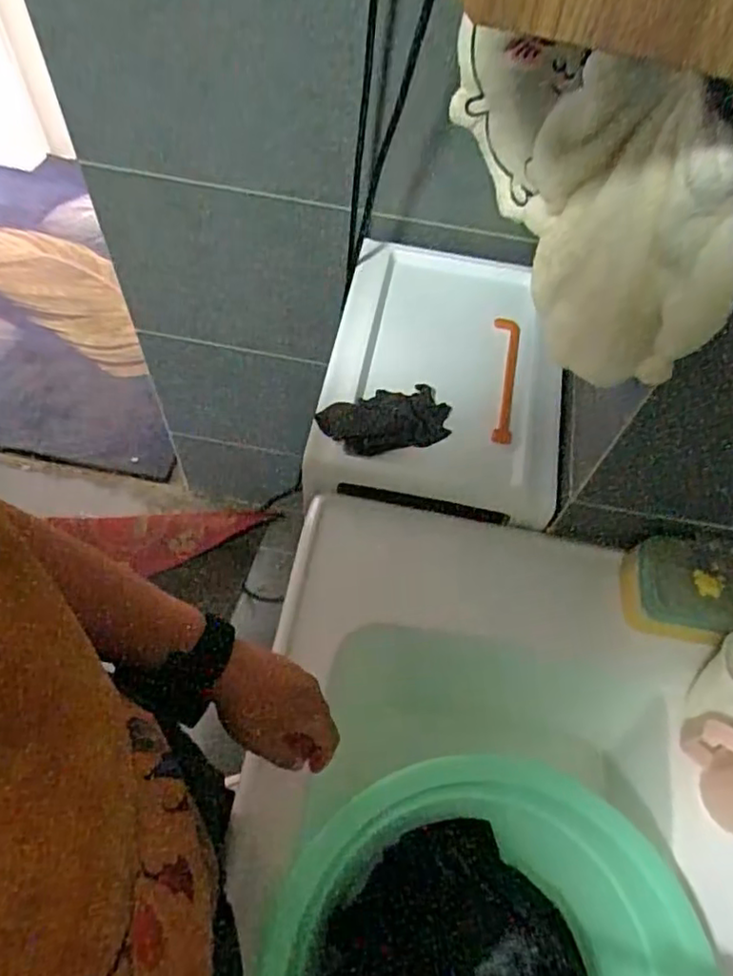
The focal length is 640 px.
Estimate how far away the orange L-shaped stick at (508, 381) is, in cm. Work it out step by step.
Edges: (507, 318), (504, 445)
Real size ~ 14.3 cm
Apparent size = sqrt((507 - 504)**2 + (445 - 318)**2) = 127 px
Distance = focal length * real size / apparent size = 640 * 14.3 / 127 = 72.1 cm
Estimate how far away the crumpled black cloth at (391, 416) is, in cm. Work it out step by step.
Edges: (320, 431), (451, 408)
Real size ~ 13.9 cm
Apparent size = sqrt((451 - 320)**2 + (431 - 408)**2) = 133 px
Distance = focal length * real size / apparent size = 640 * 13.9 / 133 = 66.9 cm
